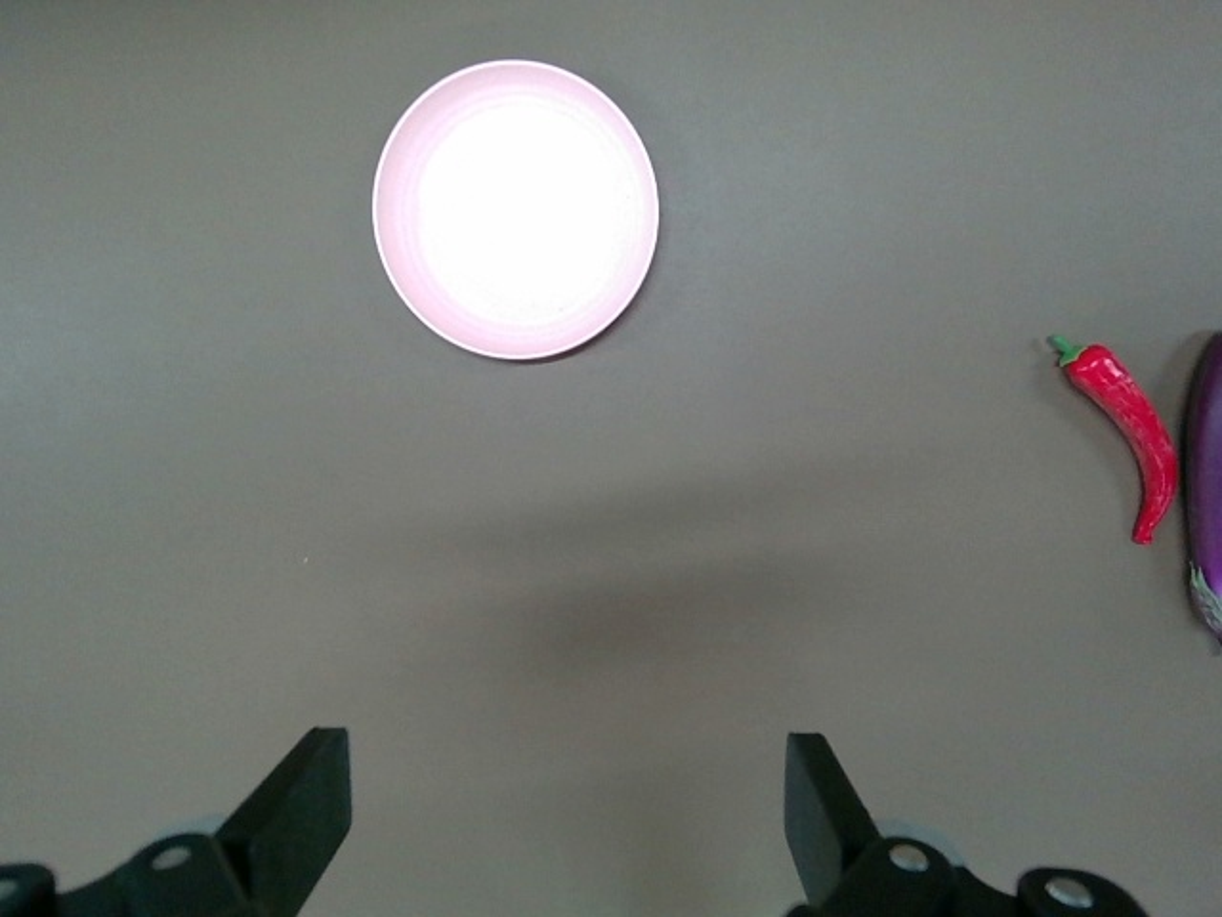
Planning a pinch grasp on the pink plate at <518, 209>: how wide is it?
19.8 centimeters
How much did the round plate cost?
I can't tell the plate's price from a photo.
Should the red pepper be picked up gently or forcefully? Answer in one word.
Gently
what depth is the chili at <1140, 434> at
52.4 centimeters
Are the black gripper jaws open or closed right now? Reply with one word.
Open
